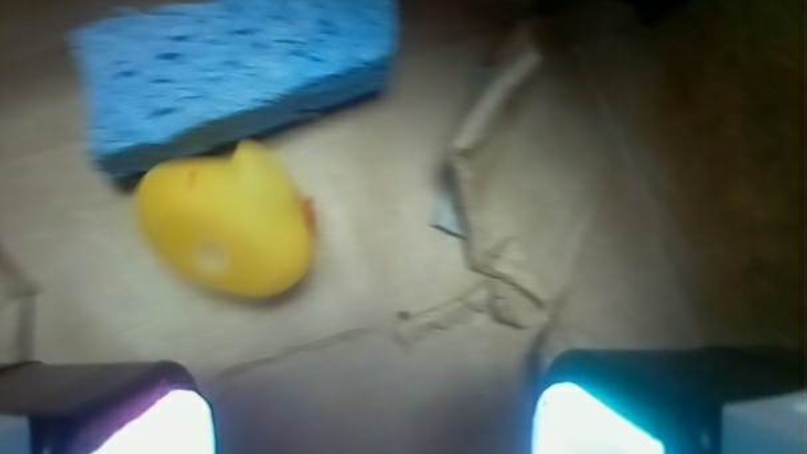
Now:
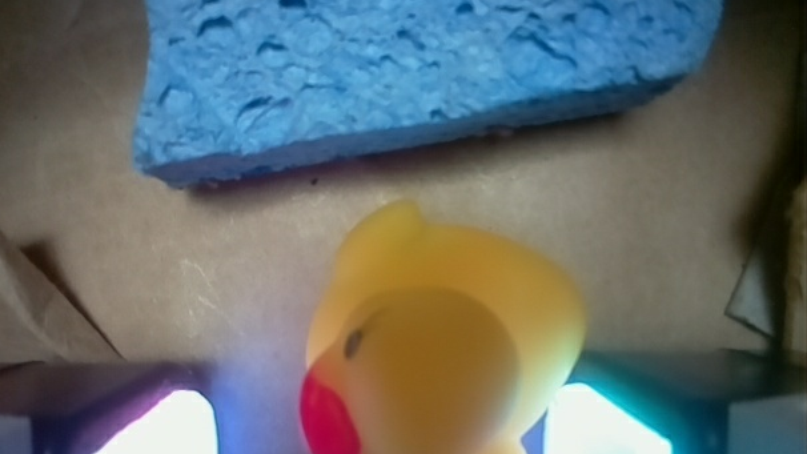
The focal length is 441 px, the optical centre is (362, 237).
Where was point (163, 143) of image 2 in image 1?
moved
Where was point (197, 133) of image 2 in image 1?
moved
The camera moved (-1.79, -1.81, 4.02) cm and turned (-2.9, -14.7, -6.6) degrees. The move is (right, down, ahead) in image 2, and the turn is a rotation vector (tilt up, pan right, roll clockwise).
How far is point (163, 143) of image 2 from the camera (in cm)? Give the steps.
In image 1: it moved, so can't triangulate
Estimated depth ≈ 6.1 cm
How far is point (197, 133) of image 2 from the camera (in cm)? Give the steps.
In image 1: it moved, so can't triangulate
Estimated depth ≈ 6.1 cm
